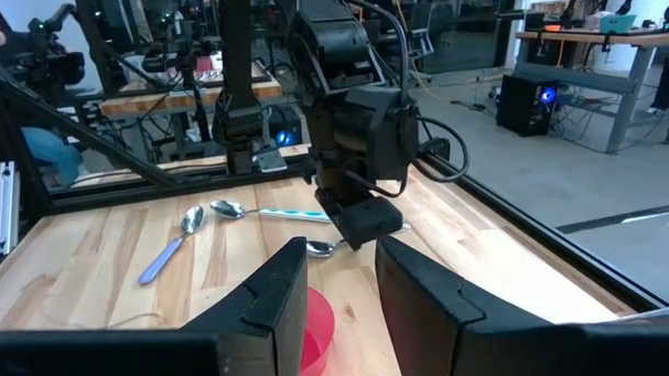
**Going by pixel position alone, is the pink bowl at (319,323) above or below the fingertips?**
below

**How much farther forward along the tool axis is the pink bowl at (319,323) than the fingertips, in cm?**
19.1 cm

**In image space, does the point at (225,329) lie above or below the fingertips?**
below

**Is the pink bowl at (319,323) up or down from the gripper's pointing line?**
down

